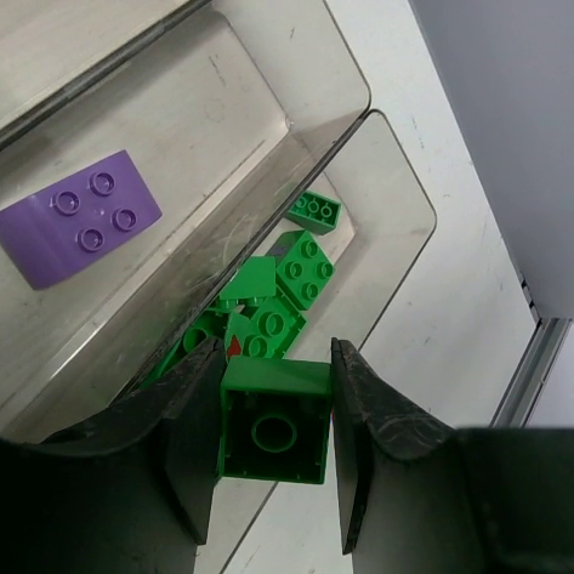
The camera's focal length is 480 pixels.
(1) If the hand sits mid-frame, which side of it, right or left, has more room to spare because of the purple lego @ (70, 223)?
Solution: Right
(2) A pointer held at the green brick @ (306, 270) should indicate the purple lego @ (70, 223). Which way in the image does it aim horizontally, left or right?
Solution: Left
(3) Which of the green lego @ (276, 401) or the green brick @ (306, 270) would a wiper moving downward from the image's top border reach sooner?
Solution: The green brick
